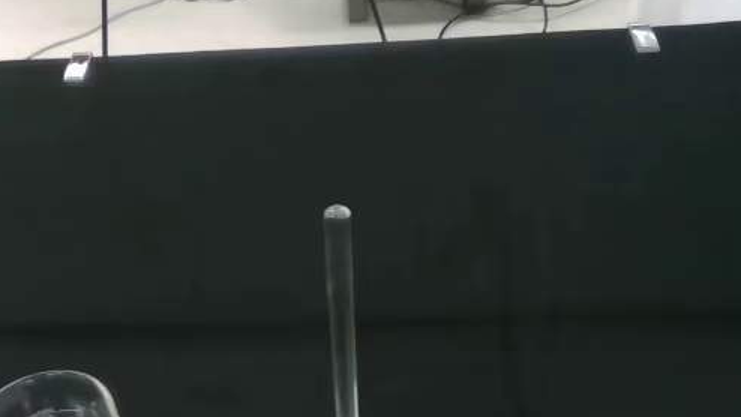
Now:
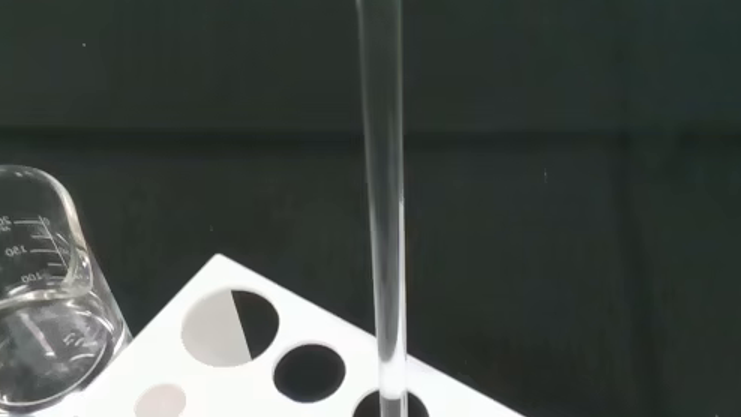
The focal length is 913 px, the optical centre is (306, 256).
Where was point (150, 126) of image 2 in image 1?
[142, 318]
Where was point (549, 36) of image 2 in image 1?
[452, 236]
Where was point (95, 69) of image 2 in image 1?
[93, 271]
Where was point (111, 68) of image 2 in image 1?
[106, 270]
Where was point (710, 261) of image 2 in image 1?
[579, 413]
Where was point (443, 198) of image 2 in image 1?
[378, 370]
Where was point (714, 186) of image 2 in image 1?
[580, 354]
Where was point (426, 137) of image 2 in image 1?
[362, 320]
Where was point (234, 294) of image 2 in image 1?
out of view
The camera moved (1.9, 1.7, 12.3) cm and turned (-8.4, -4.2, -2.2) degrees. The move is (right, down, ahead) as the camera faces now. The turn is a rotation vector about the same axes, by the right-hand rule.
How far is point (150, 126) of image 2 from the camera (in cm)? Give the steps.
Same point in image 1: (142, 318)
Lens distortion: small
Corrected for the turn = (142, 318) rotated by (8.4, 4.2, 2.2) degrees = (211, 179)
Disparity in x = 211 − 150 = 61 px
Pixels from centre = 211 − 306 = -95 px
Depth = (focal length × move right − pixels from centre × move ahead) ÷ disparity = (913 × 1.9 − (-95) × 12.3) ÷ 61 = (1734.7 − (-1168.5)) ÷ 61 = 2903.2 ÷ 61 = 47.6 cm
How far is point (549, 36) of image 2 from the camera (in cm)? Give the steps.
Same point in image 1: (452, 236)
Lens distortion: small
Corrected for the turn = (452, 236) rotated by (8.4, 4.2, 2.2) degrees = (528, 106)
Disparity in y = 106 − 36 = 70 px
Pixels from centre = 106 − 256 = -150 px
Depth = (focal length × move down − pixels from centre × move ahead) ÷ disparity = (913 × 1.7 − (-150) × 12.3) ÷ 70 = (1552.1 − (-1845)) ÷ 70 = 3397.1 ÷ 70 = 48.5 cm
